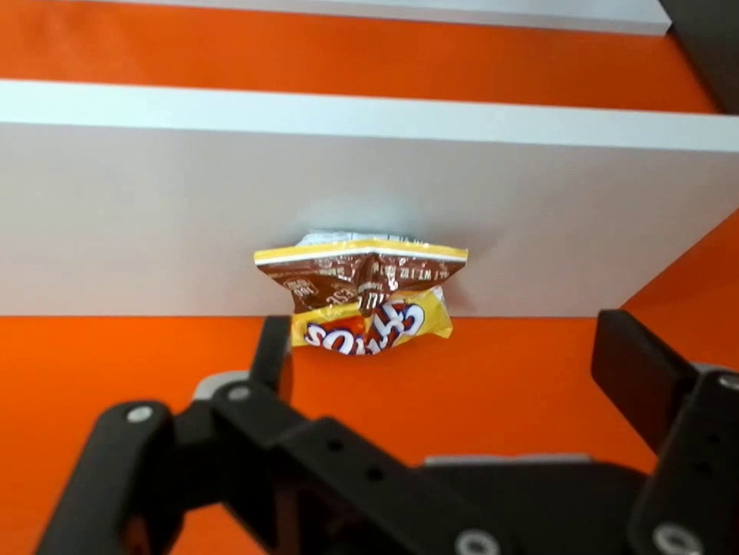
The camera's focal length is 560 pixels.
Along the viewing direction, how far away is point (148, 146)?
The camera sees point (148, 146) at a depth of 26.8 centimetres.
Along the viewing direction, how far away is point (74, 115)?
The camera sees point (74, 115) at a depth of 25.2 centimetres.
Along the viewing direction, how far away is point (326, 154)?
The camera sees point (326, 154) at a depth of 28.5 centimetres.
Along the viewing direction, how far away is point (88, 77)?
The camera sees point (88, 77) at a depth of 56.7 centimetres.
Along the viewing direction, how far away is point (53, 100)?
The camera sees point (53, 100) at a depth of 25.4 centimetres.
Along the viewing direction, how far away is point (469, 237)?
The camera sees point (469, 237) at a depth of 36.3 centimetres.
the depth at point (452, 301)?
Point (452, 301) has a depth from the camera of 44.4 centimetres.
